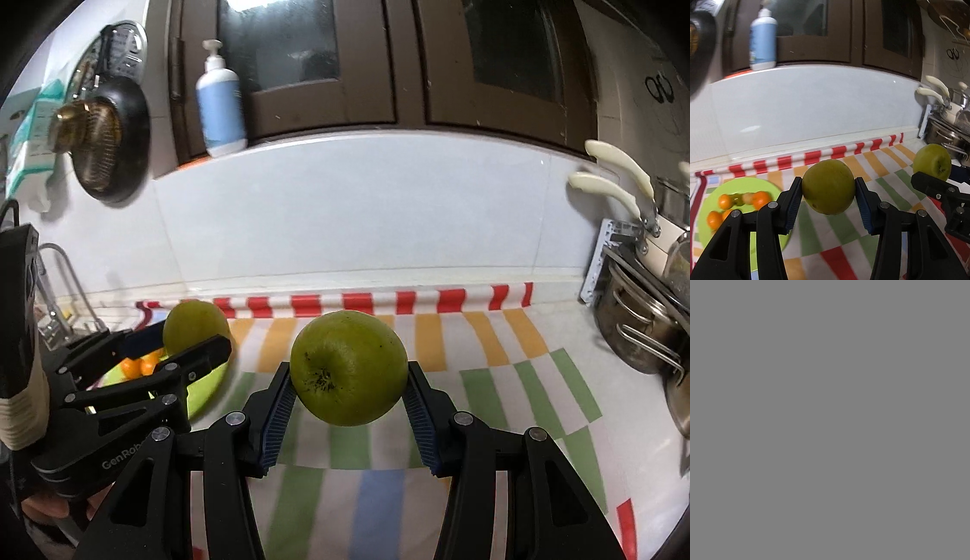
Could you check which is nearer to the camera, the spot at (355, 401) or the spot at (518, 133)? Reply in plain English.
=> That's the spot at (355, 401).
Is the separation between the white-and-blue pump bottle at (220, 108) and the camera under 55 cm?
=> Yes
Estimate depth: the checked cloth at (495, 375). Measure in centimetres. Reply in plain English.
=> Roughly 27.1 cm.
